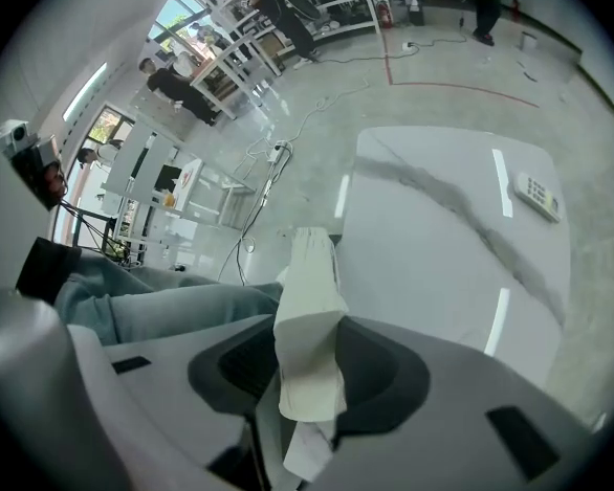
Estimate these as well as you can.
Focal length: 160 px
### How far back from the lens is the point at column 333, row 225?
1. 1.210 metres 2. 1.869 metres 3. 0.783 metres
3

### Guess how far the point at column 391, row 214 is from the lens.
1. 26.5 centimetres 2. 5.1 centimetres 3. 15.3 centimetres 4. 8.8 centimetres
1

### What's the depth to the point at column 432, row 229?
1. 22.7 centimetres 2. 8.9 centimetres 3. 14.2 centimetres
1

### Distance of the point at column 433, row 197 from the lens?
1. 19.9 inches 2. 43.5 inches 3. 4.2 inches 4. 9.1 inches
4

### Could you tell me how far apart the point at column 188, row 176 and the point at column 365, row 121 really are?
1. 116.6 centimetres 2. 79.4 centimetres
1

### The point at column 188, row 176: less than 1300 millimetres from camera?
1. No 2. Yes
2

